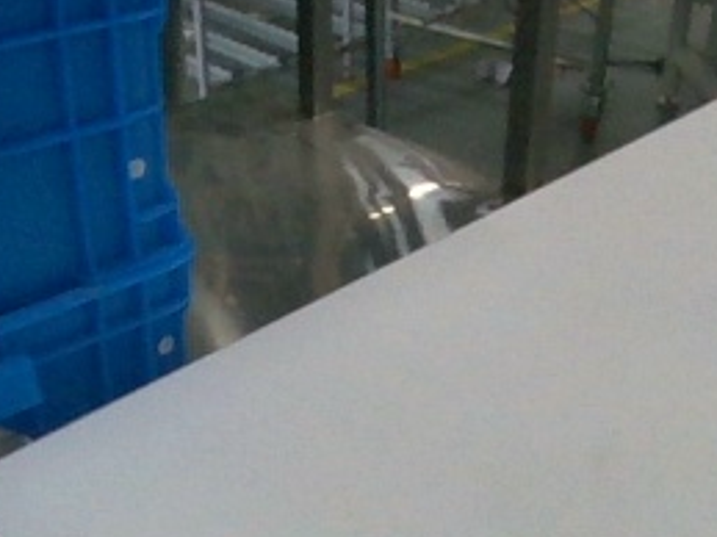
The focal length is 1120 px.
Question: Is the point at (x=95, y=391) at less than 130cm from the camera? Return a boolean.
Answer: True

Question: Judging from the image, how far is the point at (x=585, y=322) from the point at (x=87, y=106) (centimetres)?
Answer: Somewhere around 29.3cm.

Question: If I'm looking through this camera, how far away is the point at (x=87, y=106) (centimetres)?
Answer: It's 53.1cm away.

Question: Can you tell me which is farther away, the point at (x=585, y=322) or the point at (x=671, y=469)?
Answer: The point at (x=585, y=322) is farther.

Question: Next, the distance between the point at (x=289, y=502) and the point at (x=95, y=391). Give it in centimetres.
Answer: That's roughly 14.9cm.

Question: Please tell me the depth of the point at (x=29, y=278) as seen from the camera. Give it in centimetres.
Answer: 54.3cm.

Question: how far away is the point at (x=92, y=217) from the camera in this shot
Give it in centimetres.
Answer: Looks like 55.6cm.

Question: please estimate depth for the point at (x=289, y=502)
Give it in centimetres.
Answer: About 49.2cm from the camera.

